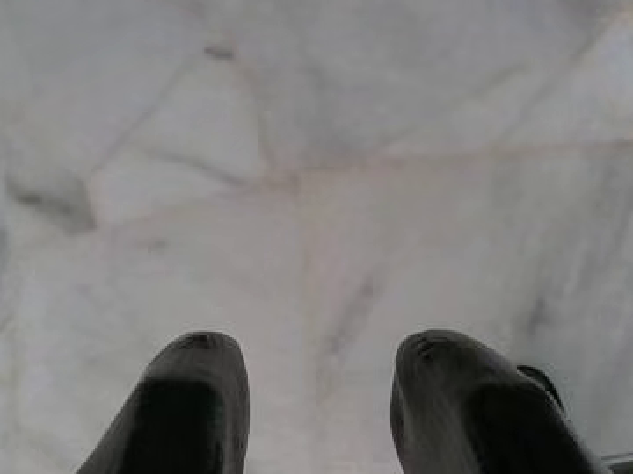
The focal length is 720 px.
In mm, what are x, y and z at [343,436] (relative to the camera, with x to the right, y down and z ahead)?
(27, 197, 687)

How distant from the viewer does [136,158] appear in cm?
79.5

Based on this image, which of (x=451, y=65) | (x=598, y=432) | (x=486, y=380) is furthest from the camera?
(x=451, y=65)

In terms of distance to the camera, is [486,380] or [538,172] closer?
[486,380]

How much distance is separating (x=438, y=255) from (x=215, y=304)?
0.233 metres

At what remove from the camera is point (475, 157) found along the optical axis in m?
0.739

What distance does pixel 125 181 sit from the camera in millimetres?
789

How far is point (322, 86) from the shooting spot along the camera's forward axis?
0.784m

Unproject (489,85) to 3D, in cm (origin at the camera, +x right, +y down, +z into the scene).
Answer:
(17.6, -15.4, 75.8)

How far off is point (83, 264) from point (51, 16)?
0.320 metres

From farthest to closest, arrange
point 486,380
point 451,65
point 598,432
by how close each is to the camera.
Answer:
point 451,65 → point 598,432 → point 486,380

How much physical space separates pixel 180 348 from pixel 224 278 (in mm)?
662

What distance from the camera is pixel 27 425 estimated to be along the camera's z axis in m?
0.736

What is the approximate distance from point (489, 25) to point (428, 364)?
74.7 centimetres

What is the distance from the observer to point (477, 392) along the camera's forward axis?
0.239ft

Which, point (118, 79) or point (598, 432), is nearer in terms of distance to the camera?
point (598, 432)

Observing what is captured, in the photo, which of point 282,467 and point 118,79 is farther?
point 118,79

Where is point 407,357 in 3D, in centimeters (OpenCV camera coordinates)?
(1.2, 1.7, 9.8)

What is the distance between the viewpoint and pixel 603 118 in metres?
0.735

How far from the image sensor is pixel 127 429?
0.066 m

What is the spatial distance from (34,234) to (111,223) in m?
0.095

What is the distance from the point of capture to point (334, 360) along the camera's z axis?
27.73 inches

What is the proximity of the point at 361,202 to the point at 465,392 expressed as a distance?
67.1cm
